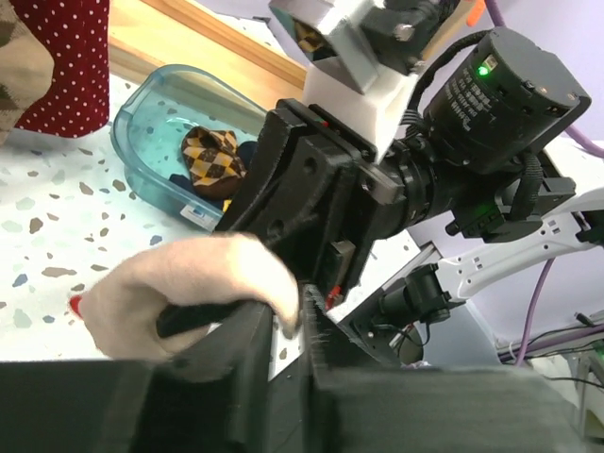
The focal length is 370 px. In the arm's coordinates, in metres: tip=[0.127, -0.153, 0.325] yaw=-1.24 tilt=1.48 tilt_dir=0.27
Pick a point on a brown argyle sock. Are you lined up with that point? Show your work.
Brown argyle sock: at (25, 61)
Where the gripper would land if lowered straight down: (112, 409)
Error right in the picture ≈ -0.169 m
Error up in the picture ≈ 0.234 m
Picture right, in the arm's axes = (cos(yaw), sin(yaw)) = (cos(-1.24), sin(-1.24)) = (0.325, -0.946)
Picture up, in the arm's axes = (-sin(yaw), cos(yaw)) = (0.946, 0.325)
Move = error right × picture right + error up × picture up = -0.169 × (0.325, -0.946) + 0.234 × (0.946, 0.325) = (0.166, 0.236) m
New position = tip + move = (0.127, -0.153) + (0.166, 0.236) = (0.293, 0.083) m
Distance to move = √(0.166² + 0.236²) = 0.289 m
Lined up (within 0.02 m)? 0.289 ≥ 0.02, so no
